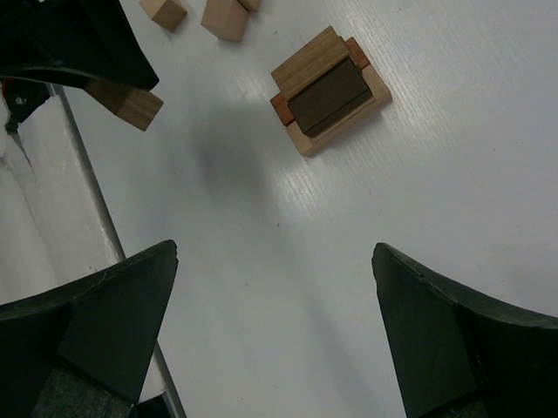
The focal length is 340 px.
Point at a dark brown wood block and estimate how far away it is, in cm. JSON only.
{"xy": [342, 91], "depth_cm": 25.6}
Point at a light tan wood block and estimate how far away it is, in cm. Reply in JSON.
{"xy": [326, 50], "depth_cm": 26.1}
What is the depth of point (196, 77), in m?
0.364
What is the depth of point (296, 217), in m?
0.317
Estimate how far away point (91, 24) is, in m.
0.207
